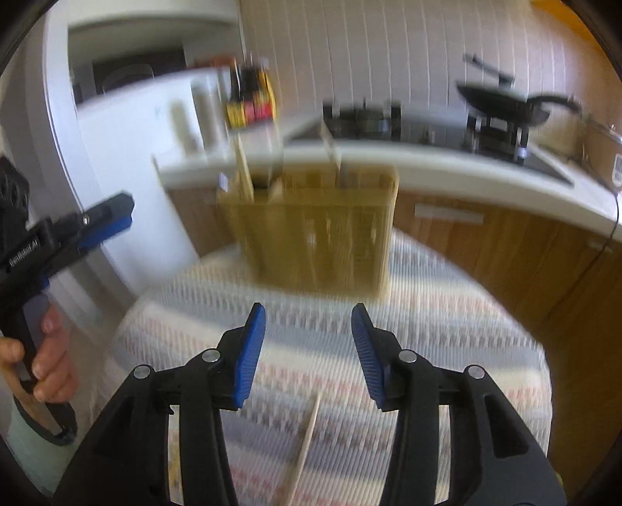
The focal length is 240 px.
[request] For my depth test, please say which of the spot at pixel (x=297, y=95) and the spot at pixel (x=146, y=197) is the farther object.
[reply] The spot at pixel (x=297, y=95)
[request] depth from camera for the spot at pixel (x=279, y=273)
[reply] 0.296 m
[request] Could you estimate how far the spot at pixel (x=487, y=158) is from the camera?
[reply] 0.360 m
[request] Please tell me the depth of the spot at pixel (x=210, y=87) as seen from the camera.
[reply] 0.455 m
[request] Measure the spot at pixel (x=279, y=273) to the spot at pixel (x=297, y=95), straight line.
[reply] 0.854 m
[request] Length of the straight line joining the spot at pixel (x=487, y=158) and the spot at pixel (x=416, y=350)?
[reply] 0.409 m
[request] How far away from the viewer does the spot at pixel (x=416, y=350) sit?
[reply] 0.227 m
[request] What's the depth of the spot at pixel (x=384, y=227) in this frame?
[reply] 0.211 m
